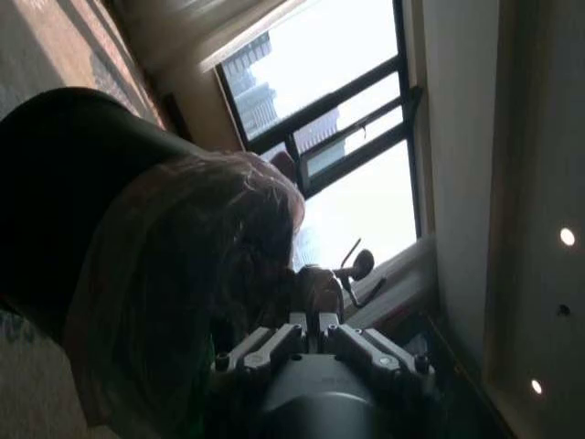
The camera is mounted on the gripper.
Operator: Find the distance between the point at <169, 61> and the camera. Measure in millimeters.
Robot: approx. 2272 millimeters
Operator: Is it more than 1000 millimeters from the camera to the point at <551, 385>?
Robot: yes
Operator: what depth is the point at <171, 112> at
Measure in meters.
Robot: approx. 2.502 meters
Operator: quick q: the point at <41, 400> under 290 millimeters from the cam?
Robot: no
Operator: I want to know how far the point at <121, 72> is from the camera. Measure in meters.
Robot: approx. 1.752 meters
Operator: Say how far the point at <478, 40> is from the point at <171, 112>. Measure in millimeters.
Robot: approx. 2429 millimeters
